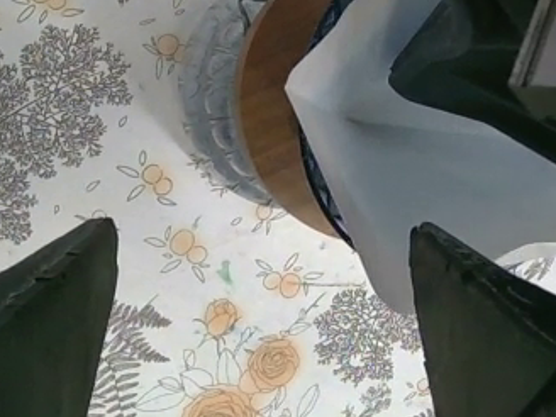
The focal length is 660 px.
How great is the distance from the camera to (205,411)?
34.7 centimetres

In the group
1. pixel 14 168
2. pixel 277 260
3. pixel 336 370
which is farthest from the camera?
pixel 336 370

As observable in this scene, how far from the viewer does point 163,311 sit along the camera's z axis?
32.9cm

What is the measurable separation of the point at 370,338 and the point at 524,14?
0.290 metres

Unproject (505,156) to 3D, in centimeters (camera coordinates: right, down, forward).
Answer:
(6.3, -1.5, 18.3)

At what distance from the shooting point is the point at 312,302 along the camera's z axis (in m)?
0.351

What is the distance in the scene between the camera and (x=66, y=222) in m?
0.307

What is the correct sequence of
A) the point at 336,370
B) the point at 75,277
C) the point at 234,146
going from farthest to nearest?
1. the point at 336,370
2. the point at 234,146
3. the point at 75,277

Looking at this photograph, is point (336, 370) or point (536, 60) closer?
point (536, 60)

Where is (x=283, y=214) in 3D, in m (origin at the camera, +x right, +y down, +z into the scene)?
(0.003, 0.002, 0.335)

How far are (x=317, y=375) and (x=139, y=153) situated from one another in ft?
0.499

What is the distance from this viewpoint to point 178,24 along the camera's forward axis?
30.1 cm

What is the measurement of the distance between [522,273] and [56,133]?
266 millimetres

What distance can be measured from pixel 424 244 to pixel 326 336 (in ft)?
0.752

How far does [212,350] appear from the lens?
0.341 m

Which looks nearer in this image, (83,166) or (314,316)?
(83,166)

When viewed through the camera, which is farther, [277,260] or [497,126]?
[277,260]

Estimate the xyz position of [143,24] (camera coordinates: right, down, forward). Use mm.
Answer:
(-62, -84, 296)

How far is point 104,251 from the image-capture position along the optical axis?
13.8 cm

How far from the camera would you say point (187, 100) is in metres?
0.309

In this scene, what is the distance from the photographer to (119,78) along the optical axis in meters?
0.299

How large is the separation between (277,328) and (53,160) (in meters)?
0.140
